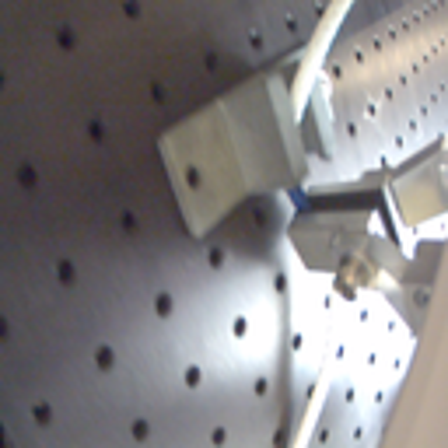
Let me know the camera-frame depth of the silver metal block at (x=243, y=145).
0.134m

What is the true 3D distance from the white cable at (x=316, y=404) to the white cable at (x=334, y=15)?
0.126m

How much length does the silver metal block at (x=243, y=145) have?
0.044m

